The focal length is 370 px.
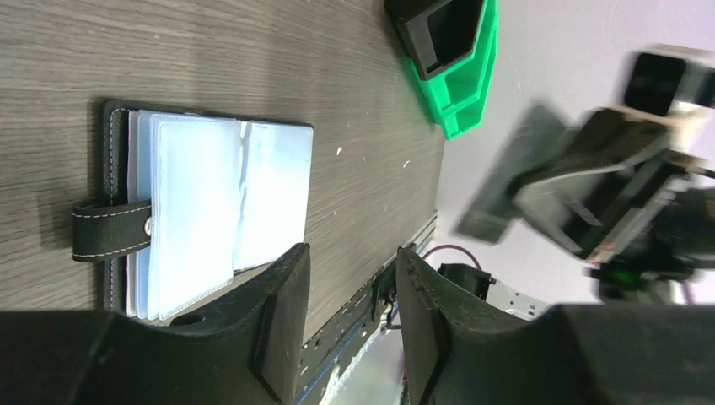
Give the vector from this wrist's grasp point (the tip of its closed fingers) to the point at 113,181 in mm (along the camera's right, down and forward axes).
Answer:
(-100, -28, 2)

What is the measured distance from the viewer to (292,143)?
0.813 ft

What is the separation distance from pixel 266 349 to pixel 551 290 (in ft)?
2.78

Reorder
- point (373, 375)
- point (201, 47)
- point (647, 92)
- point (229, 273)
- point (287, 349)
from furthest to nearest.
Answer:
1. point (373, 375)
2. point (647, 92)
3. point (229, 273)
4. point (201, 47)
5. point (287, 349)

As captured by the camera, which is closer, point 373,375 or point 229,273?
point 229,273

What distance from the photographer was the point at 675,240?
0.28 m

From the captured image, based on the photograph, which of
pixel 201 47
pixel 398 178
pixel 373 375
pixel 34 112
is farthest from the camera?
pixel 373 375

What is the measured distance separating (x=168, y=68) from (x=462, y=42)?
36.3cm

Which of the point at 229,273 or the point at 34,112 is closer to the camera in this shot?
the point at 34,112

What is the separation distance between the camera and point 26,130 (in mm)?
124

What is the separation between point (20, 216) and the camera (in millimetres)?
128

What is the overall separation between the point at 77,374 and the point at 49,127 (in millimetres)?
139

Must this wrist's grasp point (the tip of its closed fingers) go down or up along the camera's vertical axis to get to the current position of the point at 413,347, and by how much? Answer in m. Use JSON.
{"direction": "down", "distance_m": 0.021}

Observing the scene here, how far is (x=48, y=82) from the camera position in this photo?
0.13 metres

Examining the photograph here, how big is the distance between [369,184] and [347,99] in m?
0.12

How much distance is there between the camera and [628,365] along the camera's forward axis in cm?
3.1

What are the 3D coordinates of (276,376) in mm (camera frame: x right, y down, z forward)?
(-19, 41, 87)

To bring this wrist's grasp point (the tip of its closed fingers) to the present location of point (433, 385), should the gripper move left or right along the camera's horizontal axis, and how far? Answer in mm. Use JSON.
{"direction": "right", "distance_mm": 18}

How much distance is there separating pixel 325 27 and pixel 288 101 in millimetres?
72

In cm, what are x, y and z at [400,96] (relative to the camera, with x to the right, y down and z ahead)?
(5.6, -14.0, 46.9)

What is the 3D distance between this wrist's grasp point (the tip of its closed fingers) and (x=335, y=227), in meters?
0.23

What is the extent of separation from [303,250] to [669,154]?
0.842 ft

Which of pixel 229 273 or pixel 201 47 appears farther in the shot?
pixel 229 273

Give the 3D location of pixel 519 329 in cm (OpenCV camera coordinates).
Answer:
(1.9, 1.4, 4.2)

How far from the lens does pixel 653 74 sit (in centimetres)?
25.9

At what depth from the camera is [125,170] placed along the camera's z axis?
153 millimetres

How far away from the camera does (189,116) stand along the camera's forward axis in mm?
172
